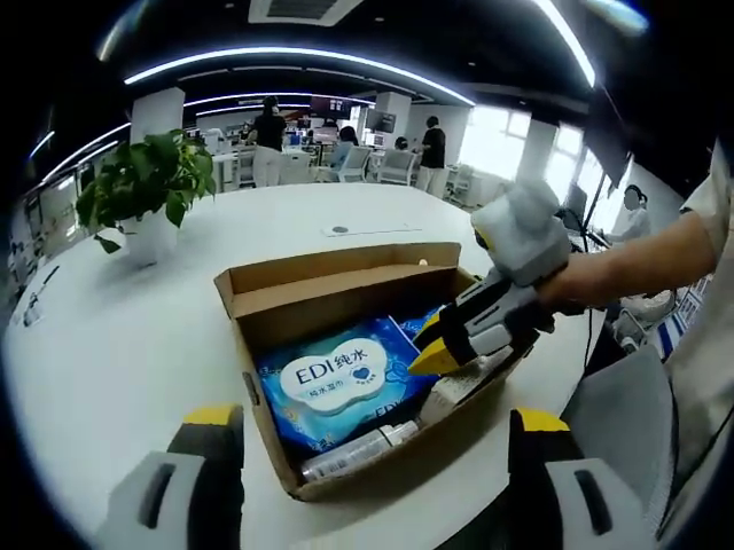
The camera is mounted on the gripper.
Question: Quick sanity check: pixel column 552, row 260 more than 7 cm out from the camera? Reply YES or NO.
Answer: YES

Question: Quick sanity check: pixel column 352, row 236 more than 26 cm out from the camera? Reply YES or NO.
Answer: YES

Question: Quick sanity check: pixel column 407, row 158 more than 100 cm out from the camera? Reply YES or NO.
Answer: YES

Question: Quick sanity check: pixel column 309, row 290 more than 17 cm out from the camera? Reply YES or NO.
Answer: YES

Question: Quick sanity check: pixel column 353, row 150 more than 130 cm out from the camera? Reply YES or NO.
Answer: YES

